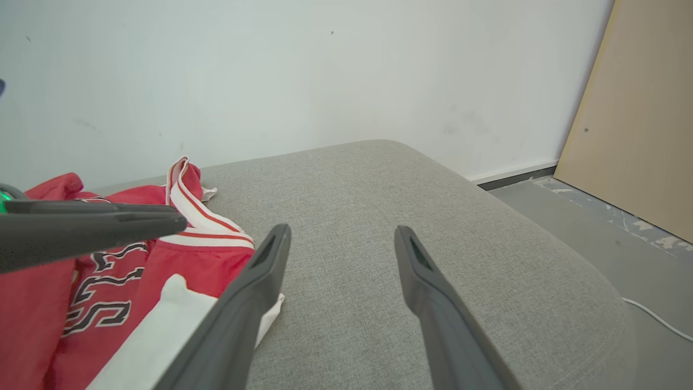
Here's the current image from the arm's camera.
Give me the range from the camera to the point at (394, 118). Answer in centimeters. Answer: 74.2 cm
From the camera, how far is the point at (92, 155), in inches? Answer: 21.9 in
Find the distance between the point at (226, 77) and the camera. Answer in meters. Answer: 0.569 m
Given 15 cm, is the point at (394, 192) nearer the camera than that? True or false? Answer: false
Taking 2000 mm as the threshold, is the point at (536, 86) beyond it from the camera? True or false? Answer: false
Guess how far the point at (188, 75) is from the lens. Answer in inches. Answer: 21.5 in
